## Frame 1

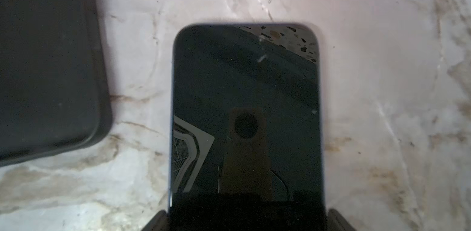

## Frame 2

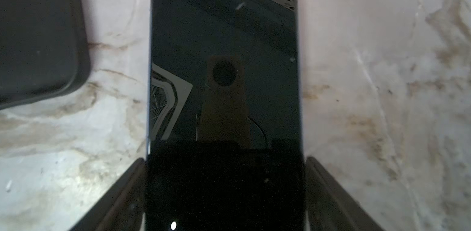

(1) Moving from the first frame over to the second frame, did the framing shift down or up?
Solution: Down
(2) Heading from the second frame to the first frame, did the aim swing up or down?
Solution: Up
